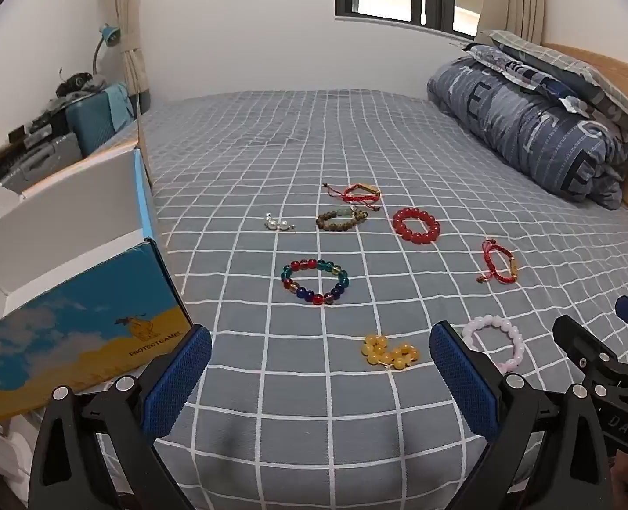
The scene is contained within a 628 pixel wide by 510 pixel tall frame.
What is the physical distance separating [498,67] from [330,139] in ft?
2.257

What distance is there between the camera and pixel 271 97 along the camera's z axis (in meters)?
1.026

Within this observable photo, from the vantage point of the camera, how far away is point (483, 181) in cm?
50.2

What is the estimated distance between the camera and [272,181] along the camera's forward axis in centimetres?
46.8

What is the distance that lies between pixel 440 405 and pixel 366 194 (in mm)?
335

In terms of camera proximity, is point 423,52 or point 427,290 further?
point 423,52

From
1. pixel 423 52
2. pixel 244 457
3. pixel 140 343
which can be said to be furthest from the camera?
pixel 423 52

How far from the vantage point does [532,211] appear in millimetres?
390

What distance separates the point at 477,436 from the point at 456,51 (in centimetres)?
145.1

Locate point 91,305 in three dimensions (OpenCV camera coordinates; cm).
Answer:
(-15.2, 3.4, 13.5)

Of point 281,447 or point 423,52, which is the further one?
point 423,52

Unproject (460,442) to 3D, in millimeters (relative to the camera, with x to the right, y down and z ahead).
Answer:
(106, 137, 140)

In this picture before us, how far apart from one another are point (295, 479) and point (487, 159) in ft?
2.899

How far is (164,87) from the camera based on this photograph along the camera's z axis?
3.401 ft

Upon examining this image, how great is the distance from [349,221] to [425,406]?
0.253m

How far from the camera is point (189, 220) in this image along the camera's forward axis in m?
0.358

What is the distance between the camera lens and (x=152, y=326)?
17.9 cm

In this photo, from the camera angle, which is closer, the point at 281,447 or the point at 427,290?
the point at 281,447

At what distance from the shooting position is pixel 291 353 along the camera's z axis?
209 millimetres

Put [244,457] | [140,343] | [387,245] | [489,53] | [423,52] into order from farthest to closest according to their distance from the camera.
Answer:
1. [423,52]
2. [489,53]
3. [387,245]
4. [140,343]
5. [244,457]

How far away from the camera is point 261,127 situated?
0.802 m

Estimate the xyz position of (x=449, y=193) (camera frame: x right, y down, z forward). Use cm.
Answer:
(24.9, -11.4, 44.3)

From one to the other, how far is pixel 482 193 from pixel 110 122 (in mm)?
1403
